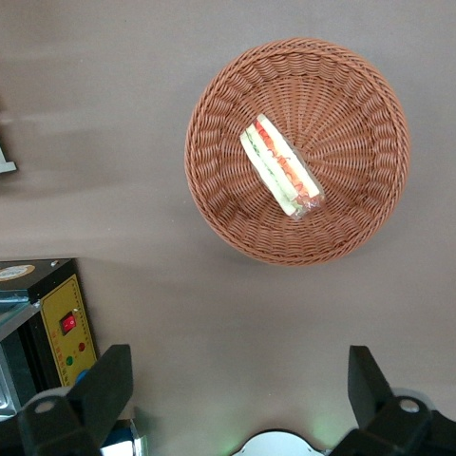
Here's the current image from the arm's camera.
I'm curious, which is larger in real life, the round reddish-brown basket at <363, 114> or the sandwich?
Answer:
round reddish-brown basket
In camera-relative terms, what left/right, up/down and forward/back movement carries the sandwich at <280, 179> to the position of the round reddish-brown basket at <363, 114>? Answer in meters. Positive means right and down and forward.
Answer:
[0.113, -0.096, 0.062]
